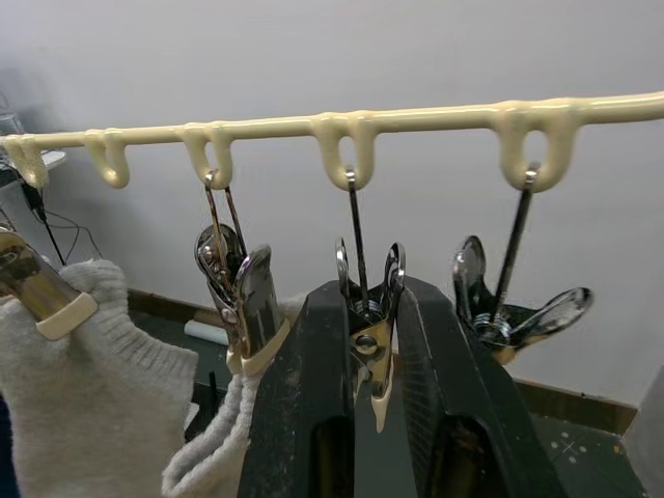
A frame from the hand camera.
Q: Depth reading at the surface at 398,294? Tell me briefly.
A: About 3.8 inches from the camera.
Q: camera to the surface at 380,337 distance pls
Answer in a sentence.
A: The depth is 4.2 inches.
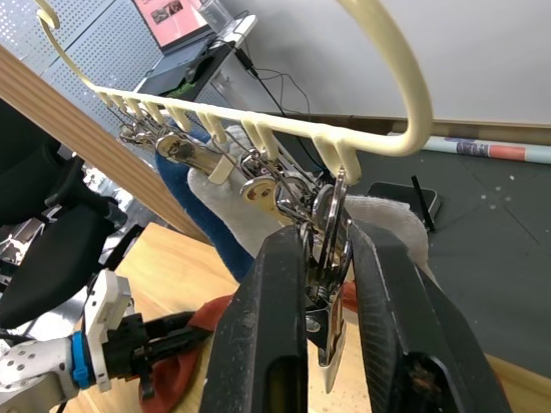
Q: Depth reading at the clip at pixel 329,256? Tell me briefly.
A: About 4.1 inches from the camera.
Q: camera to the laptop at pixel 173,5 distance pls
Answer in a sentence.
A: The depth is 50.4 inches.
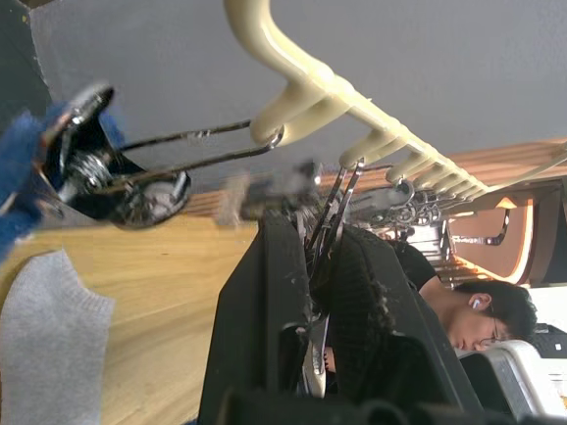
Q: Depth reading at the surface at 138,281? Tell me briefly.
A: About 14.6 inches from the camera.
Q: camera to the surface at 274,240 distance pls
Answer in a sentence.
A: The depth is 3.1 inches.
